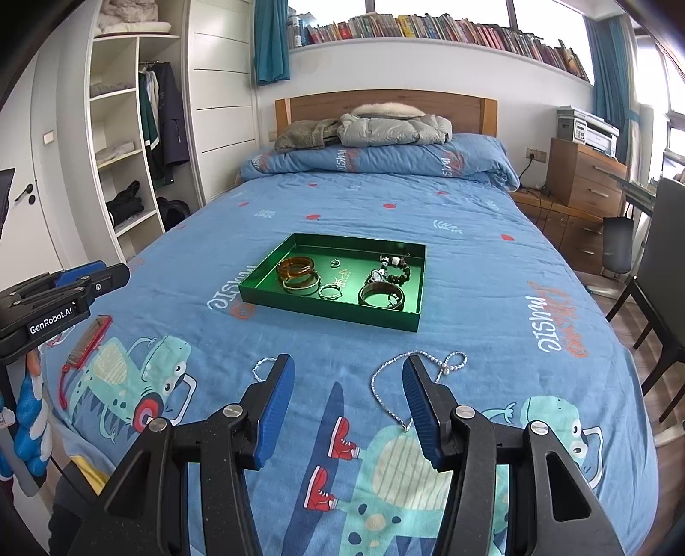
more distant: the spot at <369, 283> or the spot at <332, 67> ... spot at <332, 67>
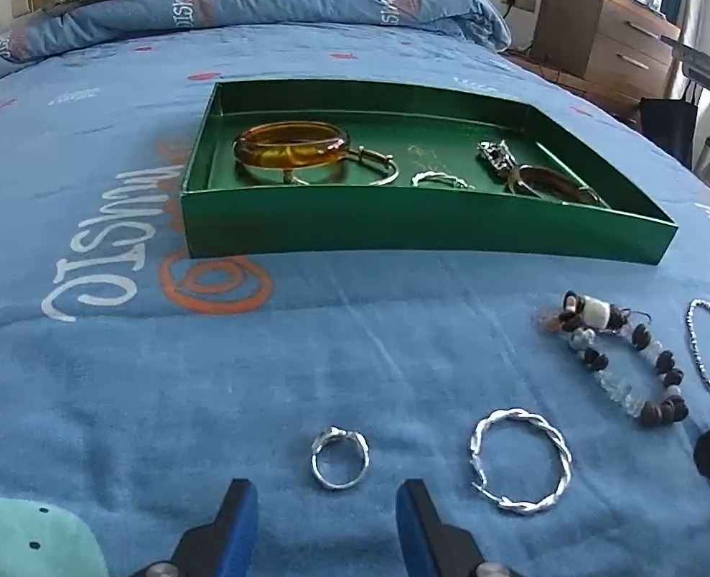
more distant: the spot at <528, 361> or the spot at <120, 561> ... spot at <528, 361>
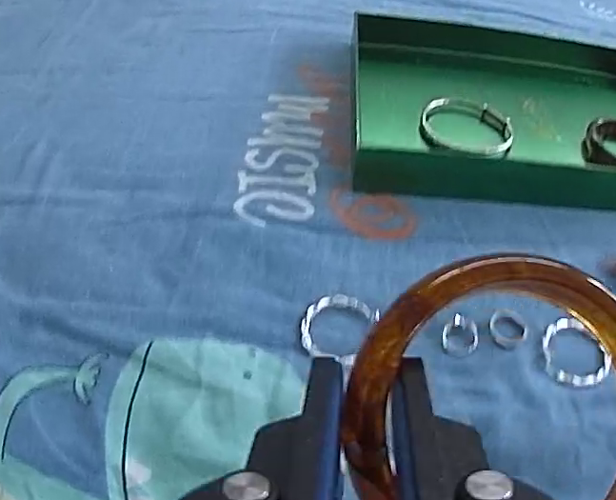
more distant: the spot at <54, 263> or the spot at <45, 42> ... spot at <45, 42>
